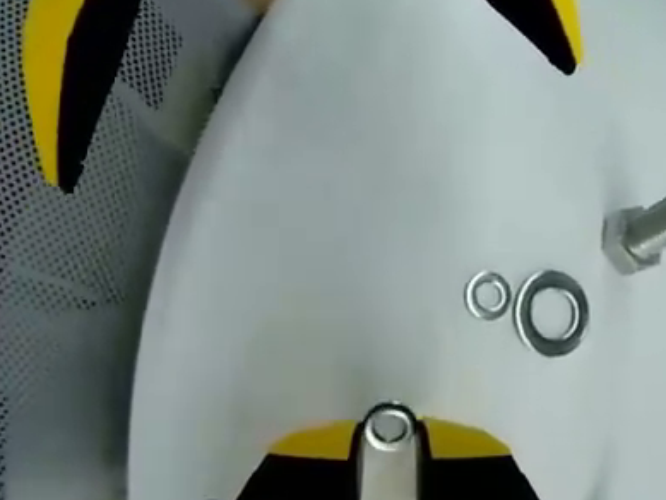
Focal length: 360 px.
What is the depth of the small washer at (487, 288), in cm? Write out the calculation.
Physical size ~ 1.9 cm
Edge pixels: (487, 271), (487, 319)
Size in pixels = 319 - 271 = 48 px
Depth = focal length * physical size / size in pixels = 360 * 1.9 / 48 = 14.2 cm
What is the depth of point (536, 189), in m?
0.150
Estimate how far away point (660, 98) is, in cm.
16.9
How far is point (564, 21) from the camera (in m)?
0.072
